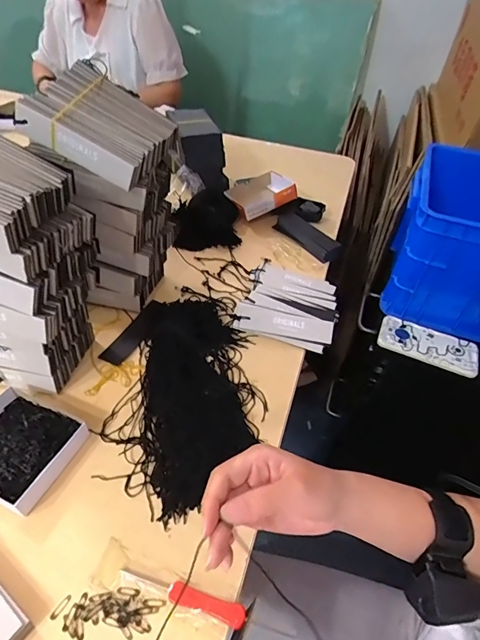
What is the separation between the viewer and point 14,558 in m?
0.34

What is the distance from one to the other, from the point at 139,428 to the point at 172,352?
3.76 inches

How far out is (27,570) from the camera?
13.30 inches

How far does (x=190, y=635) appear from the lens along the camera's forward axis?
1.031 feet

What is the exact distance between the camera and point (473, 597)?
0.32 metres

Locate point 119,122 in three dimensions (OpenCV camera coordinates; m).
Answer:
(-0.130, -0.212, 0.422)

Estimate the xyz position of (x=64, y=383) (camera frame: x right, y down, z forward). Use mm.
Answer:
(-208, 75, 464)

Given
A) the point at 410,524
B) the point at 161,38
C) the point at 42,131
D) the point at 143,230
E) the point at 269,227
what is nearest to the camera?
the point at 410,524

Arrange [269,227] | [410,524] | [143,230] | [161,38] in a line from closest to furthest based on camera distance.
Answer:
[410,524], [143,230], [269,227], [161,38]

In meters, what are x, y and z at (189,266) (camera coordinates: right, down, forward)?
(-0.084, -0.088, 0.643)

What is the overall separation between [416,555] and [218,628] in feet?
0.57

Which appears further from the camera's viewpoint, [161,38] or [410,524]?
[161,38]

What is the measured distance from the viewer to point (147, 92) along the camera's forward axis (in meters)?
1.24

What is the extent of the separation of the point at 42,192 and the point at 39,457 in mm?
256

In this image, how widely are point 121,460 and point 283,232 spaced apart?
1.572 ft

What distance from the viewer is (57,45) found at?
1272mm

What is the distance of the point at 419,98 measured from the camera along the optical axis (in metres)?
1.41

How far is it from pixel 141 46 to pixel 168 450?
1.26 m

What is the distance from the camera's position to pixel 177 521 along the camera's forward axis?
0.37 meters

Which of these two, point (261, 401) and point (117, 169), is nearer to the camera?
point (117, 169)

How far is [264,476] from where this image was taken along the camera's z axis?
0.30 m

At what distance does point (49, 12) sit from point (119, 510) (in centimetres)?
153.5

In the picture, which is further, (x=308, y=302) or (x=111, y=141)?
(x=308, y=302)
